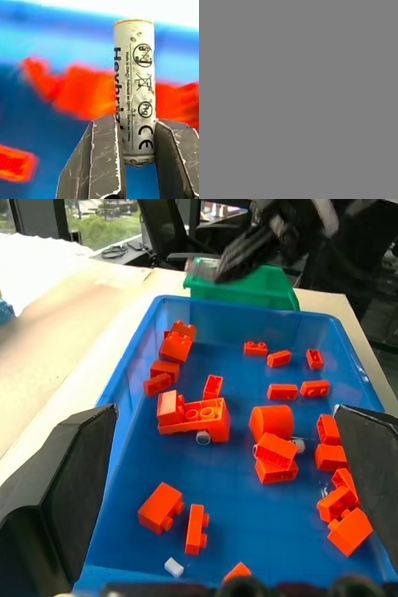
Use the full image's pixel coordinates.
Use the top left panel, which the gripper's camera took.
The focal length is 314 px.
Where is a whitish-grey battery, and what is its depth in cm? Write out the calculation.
Pixel: (133, 82)
Endpoints: (133, 19), (137, 164)
Span in the image = √((137 − 133)² + (164 − 19)²) = 145 px
Real span ≈ 4.7 cm
Distance from the camera = focal length × real span / span in the image = 314 × 4.7 / 145 = 10.2 cm
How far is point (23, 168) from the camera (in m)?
0.202
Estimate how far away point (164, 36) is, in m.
0.188
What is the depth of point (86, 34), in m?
0.193
